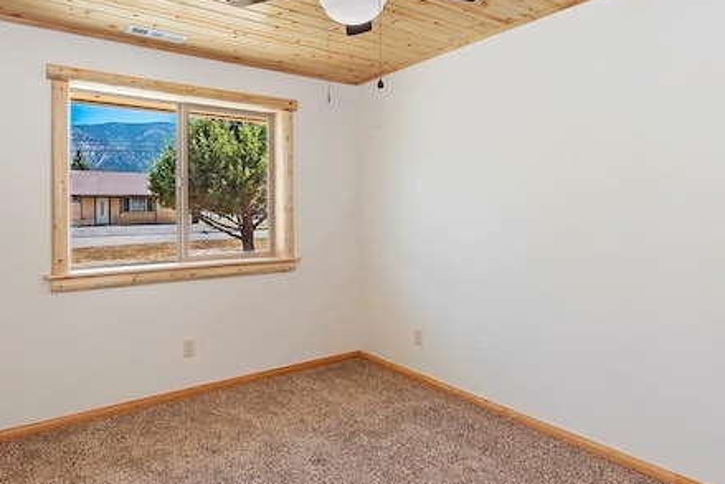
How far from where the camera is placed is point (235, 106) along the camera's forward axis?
3.68 meters

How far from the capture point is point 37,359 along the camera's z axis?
9.58ft

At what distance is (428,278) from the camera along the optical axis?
147 inches

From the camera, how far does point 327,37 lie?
3.06 meters

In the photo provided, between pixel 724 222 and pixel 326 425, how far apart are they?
2.32m

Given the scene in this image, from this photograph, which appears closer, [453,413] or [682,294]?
[682,294]

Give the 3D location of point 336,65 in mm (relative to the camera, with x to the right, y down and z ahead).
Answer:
(-205, -1357, 3687)

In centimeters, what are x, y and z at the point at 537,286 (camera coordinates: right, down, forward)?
(103, 25, 300)

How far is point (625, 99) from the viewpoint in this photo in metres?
2.54

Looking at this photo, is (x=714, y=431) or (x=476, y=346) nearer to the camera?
(x=714, y=431)

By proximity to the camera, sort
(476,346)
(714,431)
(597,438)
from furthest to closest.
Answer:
(476,346) > (597,438) > (714,431)

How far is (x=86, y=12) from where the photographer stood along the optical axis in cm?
259

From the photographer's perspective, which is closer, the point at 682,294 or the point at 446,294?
the point at 682,294

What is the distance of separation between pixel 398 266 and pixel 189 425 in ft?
6.12

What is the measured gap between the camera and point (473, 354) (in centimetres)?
343

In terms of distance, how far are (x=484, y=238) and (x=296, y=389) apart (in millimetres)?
1720

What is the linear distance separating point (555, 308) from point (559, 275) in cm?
19

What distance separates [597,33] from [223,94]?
8.02ft

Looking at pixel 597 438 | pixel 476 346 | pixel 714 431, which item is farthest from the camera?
pixel 476 346

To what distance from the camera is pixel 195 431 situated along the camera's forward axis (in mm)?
2986

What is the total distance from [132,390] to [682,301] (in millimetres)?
3196

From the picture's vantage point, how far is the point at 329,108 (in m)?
4.12

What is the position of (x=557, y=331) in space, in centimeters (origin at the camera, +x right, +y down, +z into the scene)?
(111, 50, 293)
